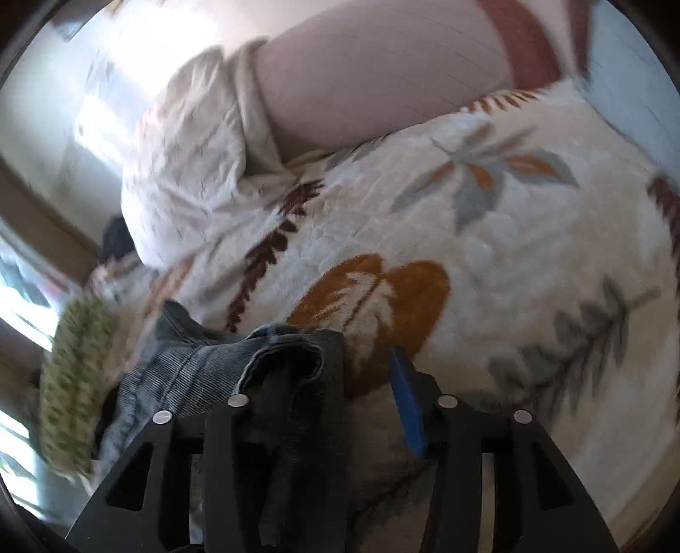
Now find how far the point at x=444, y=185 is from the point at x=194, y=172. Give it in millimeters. 303 millimeters
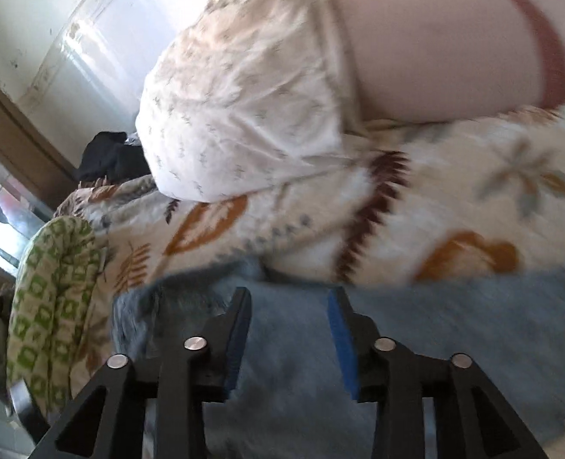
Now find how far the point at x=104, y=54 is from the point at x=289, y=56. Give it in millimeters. 711 millimeters
